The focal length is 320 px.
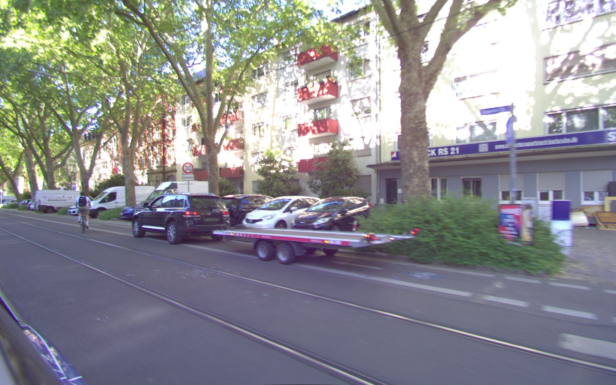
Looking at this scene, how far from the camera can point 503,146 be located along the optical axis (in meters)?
16.4

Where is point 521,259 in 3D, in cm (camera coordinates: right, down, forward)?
(452, 137, 663)

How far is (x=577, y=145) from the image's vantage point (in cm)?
1451

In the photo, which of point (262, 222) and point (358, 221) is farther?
point (262, 222)

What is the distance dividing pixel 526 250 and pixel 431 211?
2401 mm

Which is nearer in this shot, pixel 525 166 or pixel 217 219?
pixel 217 219

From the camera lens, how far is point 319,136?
81.6ft

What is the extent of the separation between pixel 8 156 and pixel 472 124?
247 feet

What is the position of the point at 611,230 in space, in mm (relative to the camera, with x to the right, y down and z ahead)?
(12124, 1489, 12603)

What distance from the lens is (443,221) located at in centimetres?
791

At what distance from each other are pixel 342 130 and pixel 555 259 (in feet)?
62.4

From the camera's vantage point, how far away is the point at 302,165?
84.1 ft

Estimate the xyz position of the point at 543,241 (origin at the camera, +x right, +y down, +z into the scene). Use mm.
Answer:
(5324, 1077, 7076)

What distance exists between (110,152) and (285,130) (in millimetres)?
40947

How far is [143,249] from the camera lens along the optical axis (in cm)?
1005

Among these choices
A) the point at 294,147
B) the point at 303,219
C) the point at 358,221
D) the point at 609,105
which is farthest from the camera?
the point at 294,147

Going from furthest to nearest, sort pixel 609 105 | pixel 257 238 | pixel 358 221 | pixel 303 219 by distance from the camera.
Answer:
pixel 609 105 → pixel 303 219 → pixel 358 221 → pixel 257 238

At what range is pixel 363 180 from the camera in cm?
2352

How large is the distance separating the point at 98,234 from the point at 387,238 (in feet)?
43.9

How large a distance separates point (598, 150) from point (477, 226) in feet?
36.4

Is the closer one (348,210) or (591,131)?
(348,210)

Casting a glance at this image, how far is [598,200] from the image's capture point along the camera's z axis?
15185mm

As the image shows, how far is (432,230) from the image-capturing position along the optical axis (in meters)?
7.78
